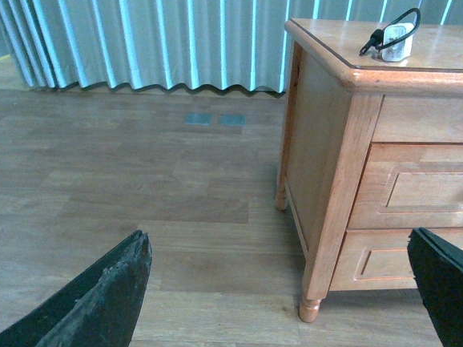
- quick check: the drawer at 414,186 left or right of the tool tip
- Hmm, right.
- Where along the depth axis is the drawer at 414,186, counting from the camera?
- I'd estimate 0.457 m.
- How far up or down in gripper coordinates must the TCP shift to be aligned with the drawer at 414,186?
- Move the gripper 0.170 m down.
